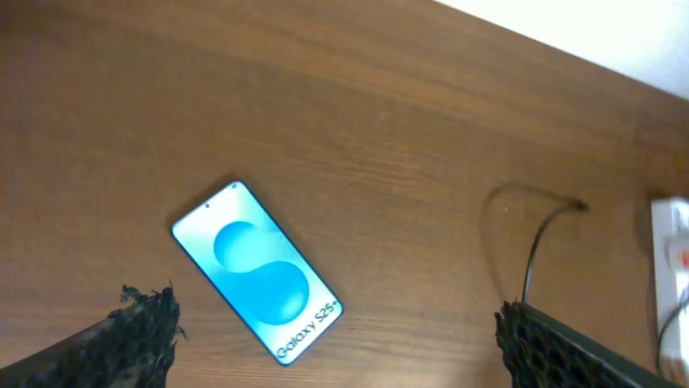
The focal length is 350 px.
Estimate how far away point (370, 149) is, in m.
0.377
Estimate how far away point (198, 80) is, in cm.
33.1
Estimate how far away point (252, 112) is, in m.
0.342
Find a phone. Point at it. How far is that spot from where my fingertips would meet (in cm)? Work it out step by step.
Where the fingertips would meet: at (341, 318), depth ≈ 9.5 cm
Phone: at (230, 237), depth ≈ 30.8 cm
Ahead = object depth - fingertip depth = 30.8 - 9.5 = 21.3 cm
Right of the fingertips ≈ -10.0 cm
Down from the fingertips ≈ 0.4 cm
Straight-line distance = √(ahead² + right² + down²) = √(21.3² + (-10.0)² + 0.4²) = 23.5 cm
